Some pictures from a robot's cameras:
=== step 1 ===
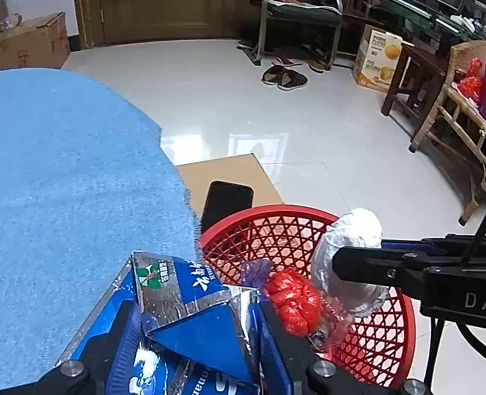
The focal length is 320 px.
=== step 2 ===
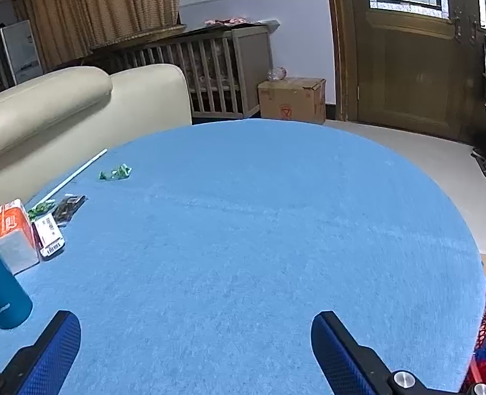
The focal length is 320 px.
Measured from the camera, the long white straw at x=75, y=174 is 674 millimetres away.
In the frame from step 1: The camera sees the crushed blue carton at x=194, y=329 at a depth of 108 millimetres.
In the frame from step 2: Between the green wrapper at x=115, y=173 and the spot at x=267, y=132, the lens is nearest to the green wrapper at x=115, y=173.
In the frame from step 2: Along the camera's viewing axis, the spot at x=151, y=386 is 244 millimetres out.
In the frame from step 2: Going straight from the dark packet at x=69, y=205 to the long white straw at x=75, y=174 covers 170 millimetres.
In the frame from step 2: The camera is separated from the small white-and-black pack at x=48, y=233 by 441 millimetres.
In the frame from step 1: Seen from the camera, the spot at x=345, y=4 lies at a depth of 2093 millimetres.
